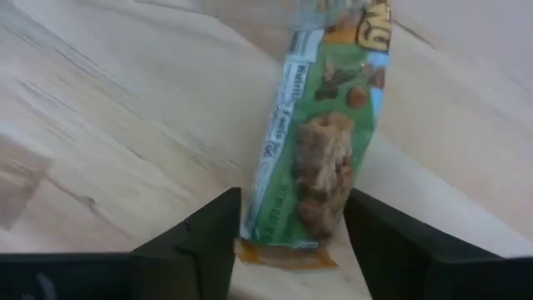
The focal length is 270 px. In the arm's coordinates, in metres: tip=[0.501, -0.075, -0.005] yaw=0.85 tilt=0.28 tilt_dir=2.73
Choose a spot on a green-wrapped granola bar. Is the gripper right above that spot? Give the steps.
Green-wrapped granola bar: at (321, 158)
Going straight down, the gripper lands at: (294, 198)
Error right in the image ≈ 0.008 m
Error up in the image ≈ 0.018 m
Image right, in the arm's axes = (cos(yaw), sin(yaw)) = (cos(0.85), sin(0.85)) = (0.660, 0.751)
Image up, in the arm's axes = (-sin(yaw), cos(yaw)) = (-0.751, 0.660)
Move = error right × image right + error up × image up = 0.008 × (0.660, 0.751) + 0.018 × (-0.751, 0.660) = (-0.008, 0.018) m
New position = tip + move = (0.501, -0.075) + (-0.008, 0.018) = (0.493, -0.057) m
Distance to move = √((-0.008)² + 0.018²) = 0.01970 m
Lined up (within 0.02 m)? 0.01970 < 0.02, so yes
